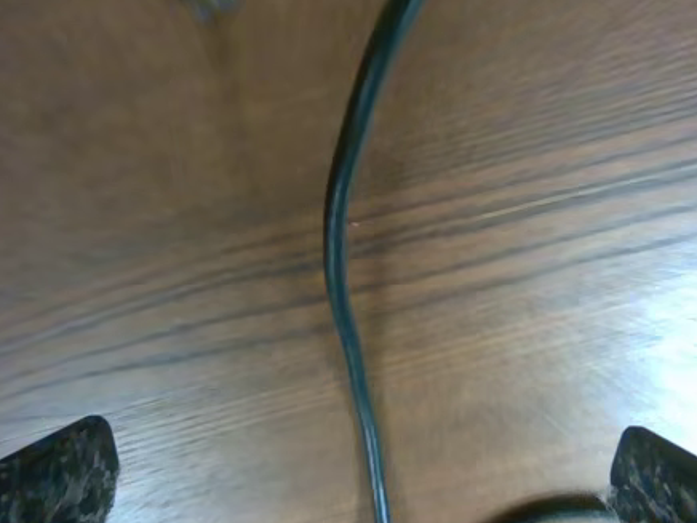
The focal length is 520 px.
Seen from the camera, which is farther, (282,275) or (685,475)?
(282,275)

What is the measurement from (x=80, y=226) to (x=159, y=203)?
0.026 m

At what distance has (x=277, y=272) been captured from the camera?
16.4cm

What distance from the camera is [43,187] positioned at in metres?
0.161

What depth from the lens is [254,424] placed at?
0.177 m

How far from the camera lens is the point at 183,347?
17.1 cm

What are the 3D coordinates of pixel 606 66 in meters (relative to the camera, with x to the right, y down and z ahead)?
(0.074, -0.056, 0.145)

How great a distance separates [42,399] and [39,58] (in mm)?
108

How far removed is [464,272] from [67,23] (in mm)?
135

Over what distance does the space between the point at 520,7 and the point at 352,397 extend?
12.9 centimetres

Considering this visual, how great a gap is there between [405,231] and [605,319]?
7.1 centimetres

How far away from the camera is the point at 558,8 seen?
14.2 centimetres

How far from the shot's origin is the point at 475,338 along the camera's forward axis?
166 mm

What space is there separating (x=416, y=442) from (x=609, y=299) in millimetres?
79

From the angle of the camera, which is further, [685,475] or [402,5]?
[402,5]

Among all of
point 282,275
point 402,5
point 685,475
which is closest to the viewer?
point 685,475

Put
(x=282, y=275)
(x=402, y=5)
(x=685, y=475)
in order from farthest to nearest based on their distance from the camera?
(x=282, y=275), (x=402, y=5), (x=685, y=475)

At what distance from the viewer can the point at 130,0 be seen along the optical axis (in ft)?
0.483

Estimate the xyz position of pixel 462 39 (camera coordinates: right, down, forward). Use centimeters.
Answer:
(3.2, -6.3, 14.5)

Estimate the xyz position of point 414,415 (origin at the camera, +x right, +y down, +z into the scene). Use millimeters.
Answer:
(22, 52, 173)

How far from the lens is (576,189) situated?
15.3cm

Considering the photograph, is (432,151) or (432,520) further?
(432,520)

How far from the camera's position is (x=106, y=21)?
0.149 metres
